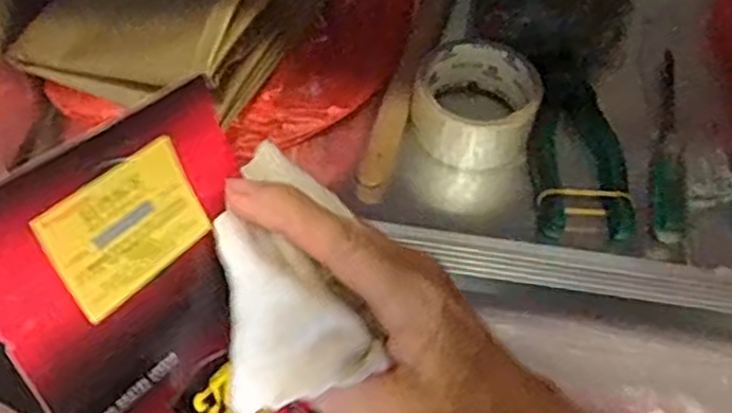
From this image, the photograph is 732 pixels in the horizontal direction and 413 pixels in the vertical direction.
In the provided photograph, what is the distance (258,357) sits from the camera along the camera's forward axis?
0.253 m

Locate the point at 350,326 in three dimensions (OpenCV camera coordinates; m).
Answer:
(-0.005, 0.042, 0.268)

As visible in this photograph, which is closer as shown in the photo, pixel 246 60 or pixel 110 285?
pixel 110 285

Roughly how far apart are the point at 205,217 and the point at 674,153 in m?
0.388

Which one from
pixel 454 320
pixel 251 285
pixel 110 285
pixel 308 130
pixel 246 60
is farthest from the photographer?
pixel 308 130

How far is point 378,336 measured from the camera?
28.1 centimetres

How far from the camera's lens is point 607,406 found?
0.673 meters

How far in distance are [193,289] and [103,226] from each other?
2.00 inches

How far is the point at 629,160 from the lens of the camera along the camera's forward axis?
53.1 cm

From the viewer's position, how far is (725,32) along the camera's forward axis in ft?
1.767

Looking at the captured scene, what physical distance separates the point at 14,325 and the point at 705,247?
1.420 ft

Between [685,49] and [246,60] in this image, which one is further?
[685,49]

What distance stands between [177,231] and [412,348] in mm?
95

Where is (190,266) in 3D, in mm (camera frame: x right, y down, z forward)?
(-62, 21, 268)

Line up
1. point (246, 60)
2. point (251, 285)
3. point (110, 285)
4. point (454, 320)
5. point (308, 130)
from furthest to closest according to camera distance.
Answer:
point (308, 130) → point (246, 60) → point (454, 320) → point (251, 285) → point (110, 285)

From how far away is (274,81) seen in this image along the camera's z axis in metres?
0.493

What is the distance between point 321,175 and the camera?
1.797 feet

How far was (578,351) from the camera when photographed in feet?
2.265

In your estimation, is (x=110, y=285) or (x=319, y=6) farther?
(x=319, y=6)

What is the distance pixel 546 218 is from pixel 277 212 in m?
0.293

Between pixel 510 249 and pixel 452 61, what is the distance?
5.92 inches

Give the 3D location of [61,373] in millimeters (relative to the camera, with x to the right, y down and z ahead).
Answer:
(-87, 47, 216)

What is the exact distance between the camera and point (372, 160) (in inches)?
20.13
